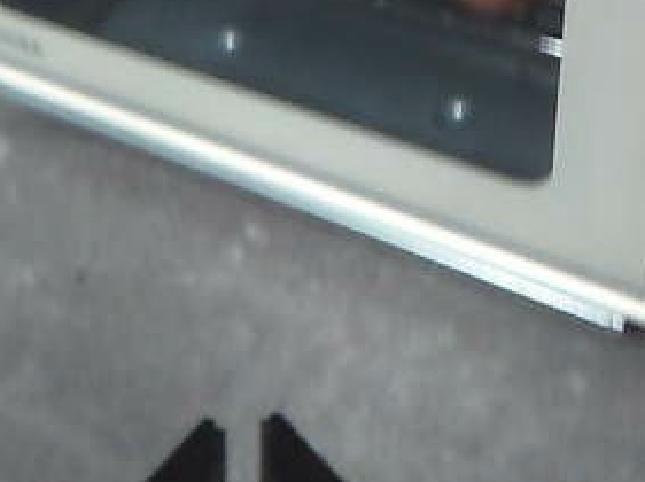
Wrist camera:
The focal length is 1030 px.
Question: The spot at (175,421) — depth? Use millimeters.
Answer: About 349 millimeters.

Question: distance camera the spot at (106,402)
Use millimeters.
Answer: About 356 millimeters.

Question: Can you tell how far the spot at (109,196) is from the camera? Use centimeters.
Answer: About 40.8 centimeters.

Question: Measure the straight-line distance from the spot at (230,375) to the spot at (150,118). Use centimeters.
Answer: About 10.4 centimeters.

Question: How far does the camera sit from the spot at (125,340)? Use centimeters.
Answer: About 36.9 centimeters.

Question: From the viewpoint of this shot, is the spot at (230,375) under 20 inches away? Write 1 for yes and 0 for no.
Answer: 1

